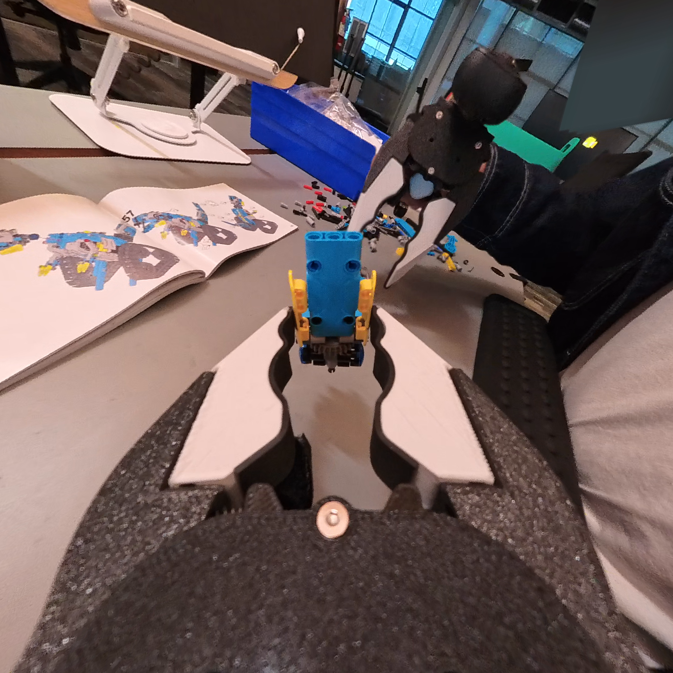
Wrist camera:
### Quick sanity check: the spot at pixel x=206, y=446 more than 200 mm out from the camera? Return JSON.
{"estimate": false}

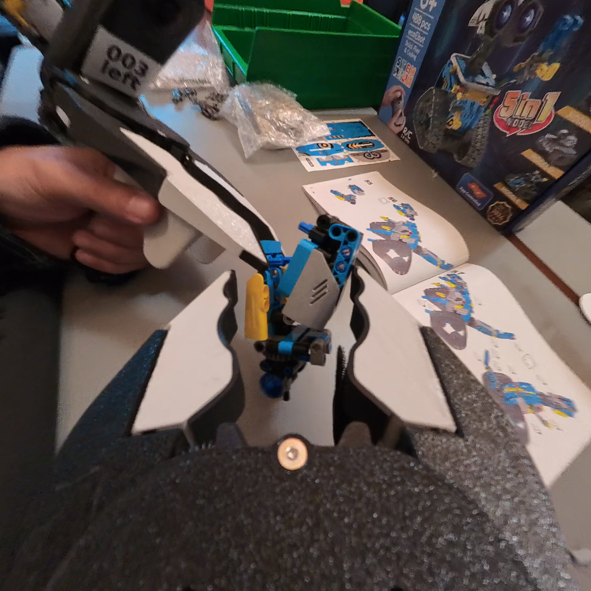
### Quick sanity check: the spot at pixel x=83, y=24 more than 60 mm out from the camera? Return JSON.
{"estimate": true}

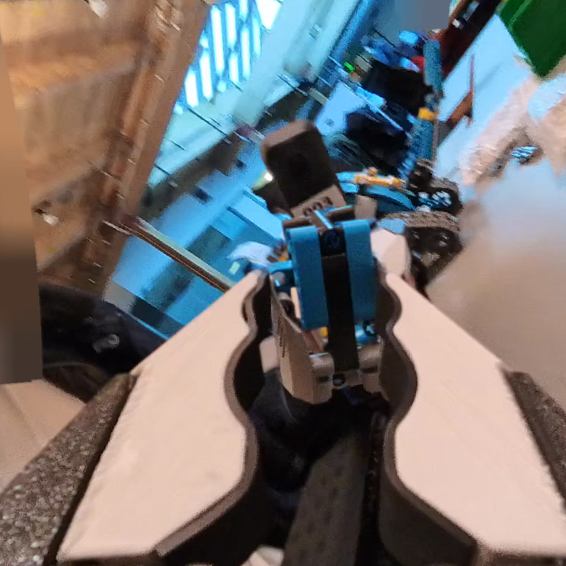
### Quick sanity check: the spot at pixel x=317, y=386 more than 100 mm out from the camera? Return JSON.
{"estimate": true}

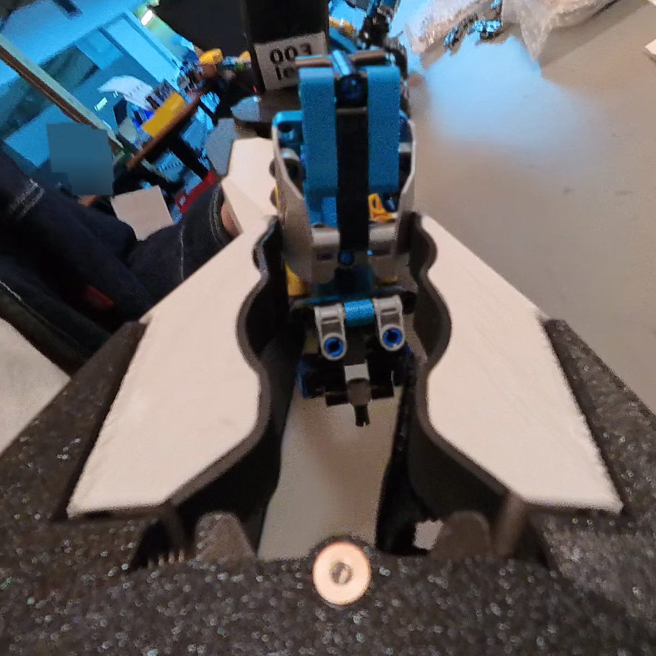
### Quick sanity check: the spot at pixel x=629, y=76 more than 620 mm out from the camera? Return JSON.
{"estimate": false}

